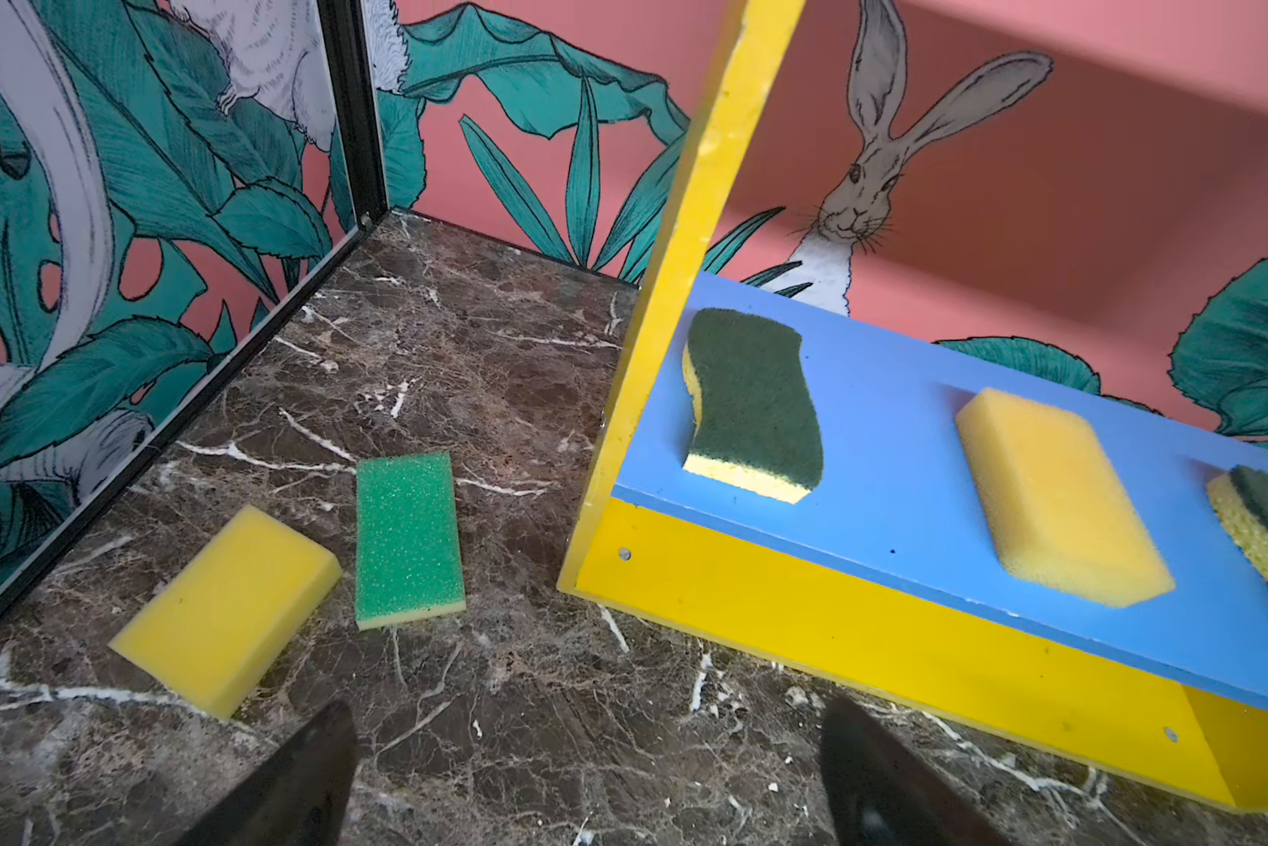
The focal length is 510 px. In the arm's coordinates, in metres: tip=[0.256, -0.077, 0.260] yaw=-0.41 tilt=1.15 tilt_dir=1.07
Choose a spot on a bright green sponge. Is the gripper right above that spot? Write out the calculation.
Bright green sponge: at (408, 539)
Going straight down, the gripper lands at: (487, 827)
Offset right in the picture: about -0.072 m
Offset up in the picture: about 0.152 m
Picture right, in the arm's axes = (cos(yaw), sin(yaw)) = (cos(-0.41), sin(-0.41)) = (0.917, -0.399)
Picture up, in the arm's axes = (-sin(yaw), cos(yaw)) = (0.399, 0.917)
Move = offset right * picture right + offset up * picture up = -0.072 * (0.917, -0.399) + 0.152 * (0.399, 0.917) = (-0.005, 0.168) m
Target = tip + move = (0.256, -0.077) + (-0.005, 0.168) = (0.251, 0.091) m
Length of the move = sqrt((-0.005)^2 + 0.168^2) = 0.168 m
Lined up (within 0.02 m)? 0.168 >= 0.02, so no
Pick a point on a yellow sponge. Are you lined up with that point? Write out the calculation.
Yellow sponge: at (228, 607)
Going straight down, the gripper lands at: (487, 827)
Offset right in the picture: about -0.165 m
Offset up in the picture: about 0.098 m
Picture right, in the arm's axes = (cos(yaw), sin(yaw)) = (cos(-0.41), sin(-0.41)) = (0.917, -0.399)
Picture up, in the arm's axes = (-sin(yaw), cos(yaw)) = (0.399, 0.917)
Move = offset right * picture right + offset up * picture up = -0.165 * (0.917, -0.399) + 0.098 * (0.399, 0.917) = (-0.112, 0.156) m
Target = tip + move = (0.256, -0.077) + (-0.112, 0.156) = (0.144, 0.079) m
Length of the move = sqrt((-0.112)^2 + 0.156^2) = 0.192 m
Lined up (within 0.02 m)? 0.192 >= 0.02, so no
